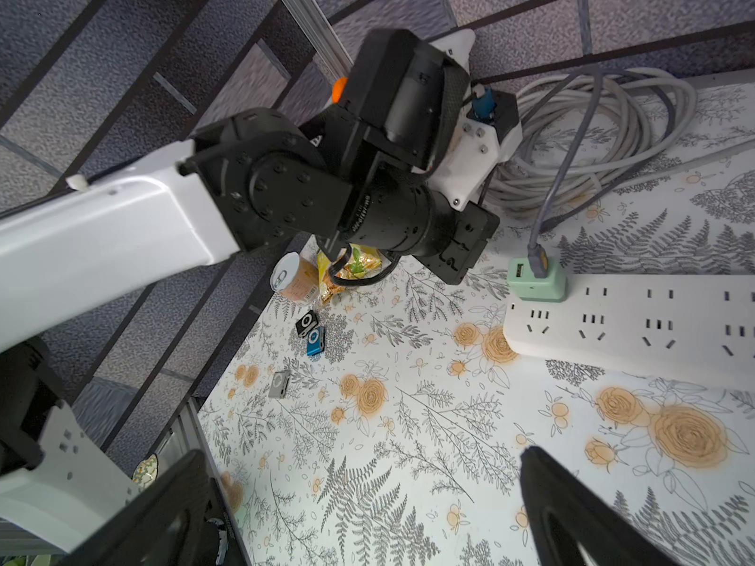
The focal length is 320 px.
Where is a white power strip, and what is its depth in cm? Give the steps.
Pixel: (719, 331)
Edge pixels: (656, 275), (656, 376)
Size in pixels = 376 - 275 = 101 px
Actual size: about 7.8 cm
Distance = focal length * actual size / size in pixels = 320 * 7.8 / 101 = 24.7 cm
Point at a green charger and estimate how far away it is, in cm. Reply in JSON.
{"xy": [546, 289], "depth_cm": 28.4}
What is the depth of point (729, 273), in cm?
25.9
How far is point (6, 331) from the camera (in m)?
0.170
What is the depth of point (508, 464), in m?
0.290
